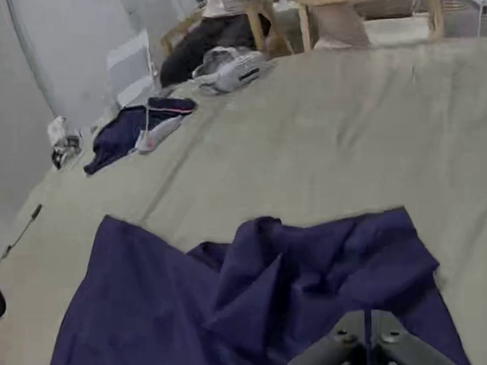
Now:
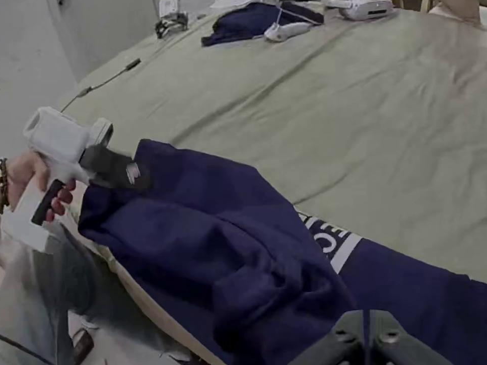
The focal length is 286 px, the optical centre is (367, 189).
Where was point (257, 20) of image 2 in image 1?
[127, 131]
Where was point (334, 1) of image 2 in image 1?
[203, 77]
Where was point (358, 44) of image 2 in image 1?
[230, 126]
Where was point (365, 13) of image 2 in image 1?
[236, 80]
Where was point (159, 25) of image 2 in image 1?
[55, 154]
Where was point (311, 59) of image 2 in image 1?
[179, 168]
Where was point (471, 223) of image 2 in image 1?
out of view
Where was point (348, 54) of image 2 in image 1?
[217, 145]
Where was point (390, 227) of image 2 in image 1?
out of view
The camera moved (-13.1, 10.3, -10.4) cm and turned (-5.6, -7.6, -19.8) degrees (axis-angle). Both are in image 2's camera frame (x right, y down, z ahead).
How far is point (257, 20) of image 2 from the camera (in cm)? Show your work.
Same point in image 1: (127, 131)
Lens distortion: too large to triangulate
Depth ~ 74.2 cm
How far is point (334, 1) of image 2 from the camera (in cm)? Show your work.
Same point in image 1: (203, 77)
Lens distortion: too large to triangulate
Depth ~ 85.4 cm
